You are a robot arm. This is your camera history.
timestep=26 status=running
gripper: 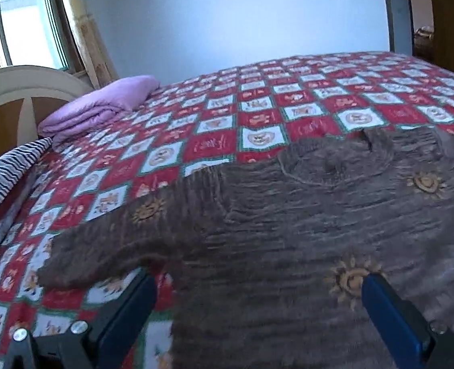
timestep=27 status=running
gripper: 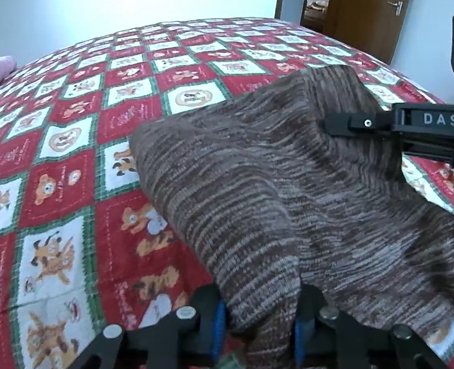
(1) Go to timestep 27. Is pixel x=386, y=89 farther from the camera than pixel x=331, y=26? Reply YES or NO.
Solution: NO
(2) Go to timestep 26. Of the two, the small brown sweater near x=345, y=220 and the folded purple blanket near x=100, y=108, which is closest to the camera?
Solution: small brown sweater
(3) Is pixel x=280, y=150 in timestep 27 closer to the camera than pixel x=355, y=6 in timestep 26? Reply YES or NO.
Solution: YES
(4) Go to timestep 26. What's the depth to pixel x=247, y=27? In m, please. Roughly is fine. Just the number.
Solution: 1.70
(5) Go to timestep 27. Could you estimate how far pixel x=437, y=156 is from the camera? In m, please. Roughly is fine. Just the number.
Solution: 0.13
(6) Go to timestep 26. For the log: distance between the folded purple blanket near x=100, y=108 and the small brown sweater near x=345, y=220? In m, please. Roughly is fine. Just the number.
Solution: 0.97
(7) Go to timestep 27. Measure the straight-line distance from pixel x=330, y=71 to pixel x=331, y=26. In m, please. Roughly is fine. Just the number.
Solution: 2.82
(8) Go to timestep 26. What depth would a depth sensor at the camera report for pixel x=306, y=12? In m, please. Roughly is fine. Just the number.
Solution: 1.61
